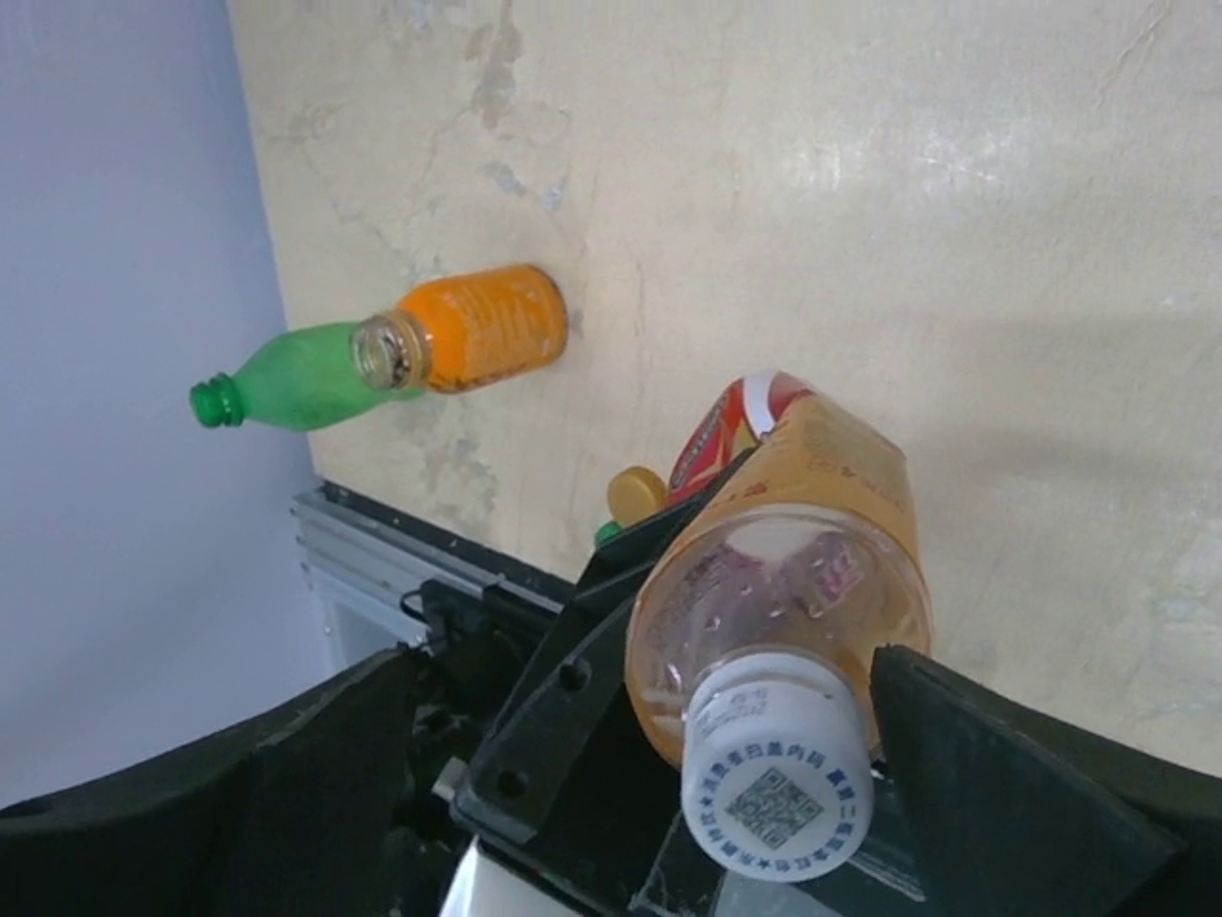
If you measured the open-necked orange bottle at [476, 329] with a tape, what would you get along its longest side? No need to be exact. -> approximately 0.12 meters
Set the gripper width for the open-necked orange bottle at [476, 329]: how wide is it? No need to be exact. -> approximately 0.06 meters
Work out whether the open-necked orange bottle at [476, 329] or the white cap at [779, 765] is the more distant one. -> the open-necked orange bottle
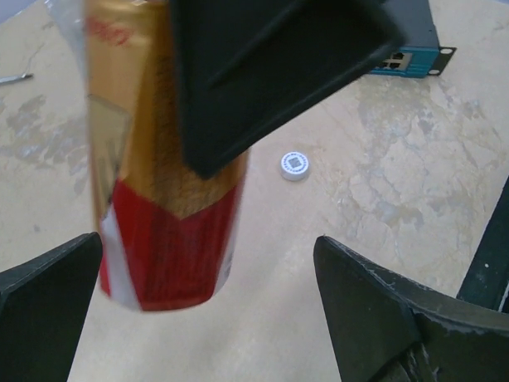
Set the gripper width for the white cap at [293, 162]: how wide is it? No need to be exact. -> approximately 0.03 meters
Work out whether the bottle at [167, 211] or the white cap at [293, 162] is the more distant one. -> the white cap
